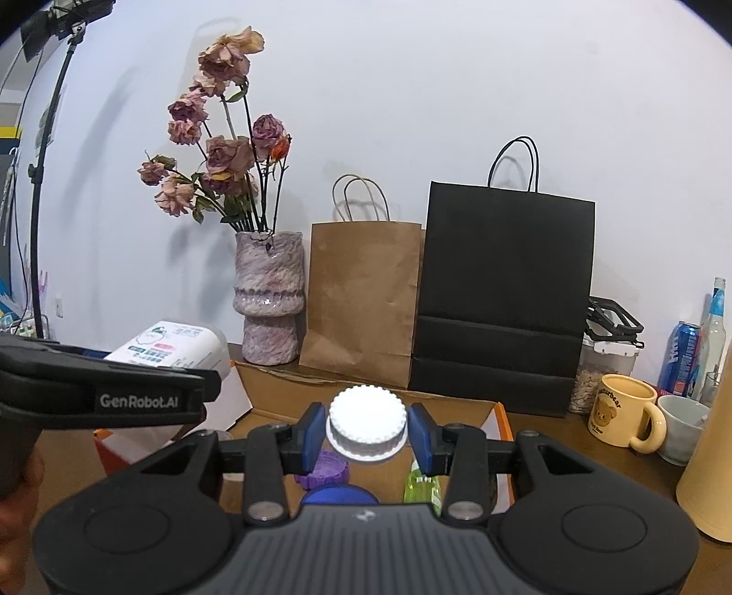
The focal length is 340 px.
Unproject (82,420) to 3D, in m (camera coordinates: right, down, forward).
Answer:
(-0.086, 0.027, 0.072)

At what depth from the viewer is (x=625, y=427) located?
0.351 m

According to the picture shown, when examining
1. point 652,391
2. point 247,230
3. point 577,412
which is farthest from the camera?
point 247,230

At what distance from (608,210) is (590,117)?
183 millimetres

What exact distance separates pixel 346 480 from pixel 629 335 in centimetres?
46.2

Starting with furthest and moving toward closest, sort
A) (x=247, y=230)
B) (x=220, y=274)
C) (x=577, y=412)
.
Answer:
1. (x=220, y=274)
2. (x=247, y=230)
3. (x=577, y=412)

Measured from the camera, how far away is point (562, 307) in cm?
43.2

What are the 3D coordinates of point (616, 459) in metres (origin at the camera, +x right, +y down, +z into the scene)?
(0.327, 0.169, 0.334)

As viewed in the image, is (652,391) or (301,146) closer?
(652,391)

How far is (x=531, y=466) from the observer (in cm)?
7.2

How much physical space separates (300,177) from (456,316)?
1.371 ft

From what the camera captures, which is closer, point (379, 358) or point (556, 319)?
point (556, 319)

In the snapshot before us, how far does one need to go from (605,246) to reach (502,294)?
0.255 m

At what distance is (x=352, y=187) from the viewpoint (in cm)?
60.3

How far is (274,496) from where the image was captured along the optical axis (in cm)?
6.2

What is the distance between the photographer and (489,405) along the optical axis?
1.142 ft

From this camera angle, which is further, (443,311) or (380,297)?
(380,297)

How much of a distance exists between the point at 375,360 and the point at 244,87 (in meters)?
0.480

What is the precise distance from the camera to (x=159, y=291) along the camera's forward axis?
823 mm

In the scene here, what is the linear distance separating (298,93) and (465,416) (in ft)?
2.278

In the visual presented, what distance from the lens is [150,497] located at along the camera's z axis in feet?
0.170

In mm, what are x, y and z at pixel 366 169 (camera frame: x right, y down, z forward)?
(-2, -303, 588)

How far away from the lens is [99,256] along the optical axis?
2.952ft
